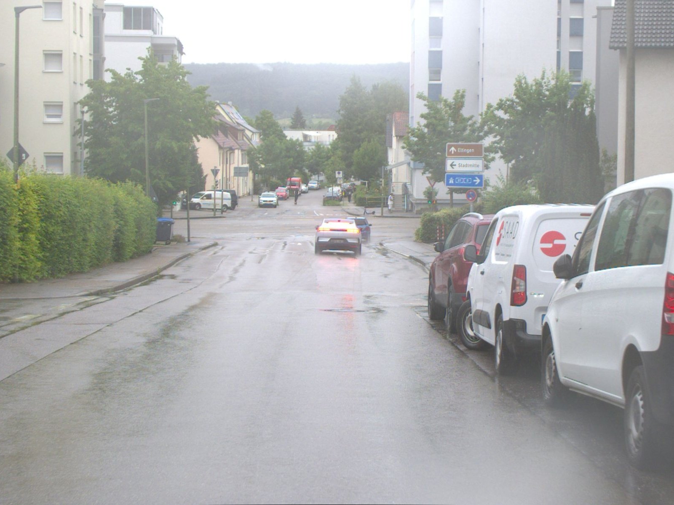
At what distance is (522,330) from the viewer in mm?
14430

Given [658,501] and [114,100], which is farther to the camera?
[114,100]

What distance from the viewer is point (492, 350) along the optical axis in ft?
47.4

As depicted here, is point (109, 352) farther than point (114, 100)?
No

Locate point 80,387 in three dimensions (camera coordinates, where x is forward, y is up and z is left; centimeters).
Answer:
(1346, -125, 239)

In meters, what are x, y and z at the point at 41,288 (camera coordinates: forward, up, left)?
(30.14, -0.74, 6.17)

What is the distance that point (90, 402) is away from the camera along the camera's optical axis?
12588mm

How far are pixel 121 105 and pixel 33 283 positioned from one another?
47479mm

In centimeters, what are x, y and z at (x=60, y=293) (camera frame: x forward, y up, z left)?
(2921, -82, 560)

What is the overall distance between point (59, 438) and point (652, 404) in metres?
4.14

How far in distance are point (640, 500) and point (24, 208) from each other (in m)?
24.4

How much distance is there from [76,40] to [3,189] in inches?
1898

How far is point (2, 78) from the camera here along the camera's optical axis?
76.8 meters

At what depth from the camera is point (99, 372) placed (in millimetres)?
15001

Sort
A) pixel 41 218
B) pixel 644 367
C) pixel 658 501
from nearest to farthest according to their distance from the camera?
1. pixel 658 501
2. pixel 644 367
3. pixel 41 218

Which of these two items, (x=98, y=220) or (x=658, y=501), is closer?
(x=658, y=501)

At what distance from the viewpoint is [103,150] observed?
77235 mm

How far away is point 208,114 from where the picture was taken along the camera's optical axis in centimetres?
7689

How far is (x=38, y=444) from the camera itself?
10109 mm

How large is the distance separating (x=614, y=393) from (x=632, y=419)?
4.59 feet

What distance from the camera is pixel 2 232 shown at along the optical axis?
30.0m

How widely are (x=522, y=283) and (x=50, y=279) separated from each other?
20.3 meters

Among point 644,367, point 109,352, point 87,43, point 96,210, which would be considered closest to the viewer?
point 644,367
